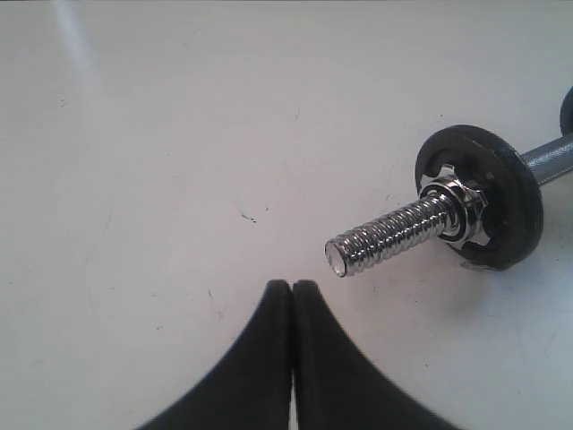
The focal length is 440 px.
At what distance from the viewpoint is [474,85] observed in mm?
462

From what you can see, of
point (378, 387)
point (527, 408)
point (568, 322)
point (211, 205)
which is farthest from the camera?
point (211, 205)

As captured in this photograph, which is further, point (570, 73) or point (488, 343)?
point (570, 73)

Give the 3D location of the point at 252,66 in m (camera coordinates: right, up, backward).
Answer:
(-0.038, 0.148, -0.508)

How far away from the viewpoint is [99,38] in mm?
573

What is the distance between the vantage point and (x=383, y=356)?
23.3 cm

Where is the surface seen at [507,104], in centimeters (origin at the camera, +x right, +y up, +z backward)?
(21.5, 8.8, -43.1)

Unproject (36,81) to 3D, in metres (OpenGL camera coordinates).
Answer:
(-0.268, 0.122, -0.479)

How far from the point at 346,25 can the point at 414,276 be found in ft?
1.40

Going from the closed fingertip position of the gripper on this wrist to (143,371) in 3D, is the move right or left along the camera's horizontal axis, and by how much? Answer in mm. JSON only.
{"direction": "left", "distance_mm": 75}

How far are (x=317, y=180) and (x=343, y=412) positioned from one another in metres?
0.29

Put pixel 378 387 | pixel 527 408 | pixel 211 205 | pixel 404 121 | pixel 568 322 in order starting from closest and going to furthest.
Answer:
pixel 378 387 < pixel 527 408 < pixel 568 322 < pixel 211 205 < pixel 404 121

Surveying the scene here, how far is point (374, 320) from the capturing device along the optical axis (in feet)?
0.82

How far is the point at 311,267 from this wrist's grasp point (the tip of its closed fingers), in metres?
0.16

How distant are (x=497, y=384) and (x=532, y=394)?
16mm

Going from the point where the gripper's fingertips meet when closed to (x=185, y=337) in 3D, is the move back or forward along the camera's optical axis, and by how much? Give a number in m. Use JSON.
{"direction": "forward", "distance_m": 0.123}

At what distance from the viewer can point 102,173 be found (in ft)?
1.17

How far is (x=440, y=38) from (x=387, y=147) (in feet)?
0.85

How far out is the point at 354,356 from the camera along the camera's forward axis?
0.08 m

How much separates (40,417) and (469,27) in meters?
0.61

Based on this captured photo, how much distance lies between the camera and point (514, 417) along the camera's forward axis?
0.690ft

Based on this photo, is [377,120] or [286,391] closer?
[286,391]

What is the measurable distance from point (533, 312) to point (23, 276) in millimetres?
305

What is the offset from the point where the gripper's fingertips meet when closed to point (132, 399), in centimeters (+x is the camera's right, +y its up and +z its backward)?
(-7.6, -6.9, -9.9)

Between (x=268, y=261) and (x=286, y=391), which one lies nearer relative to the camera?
(x=286, y=391)

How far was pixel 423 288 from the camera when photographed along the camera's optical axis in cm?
26.7

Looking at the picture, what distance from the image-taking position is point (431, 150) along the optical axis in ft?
0.90
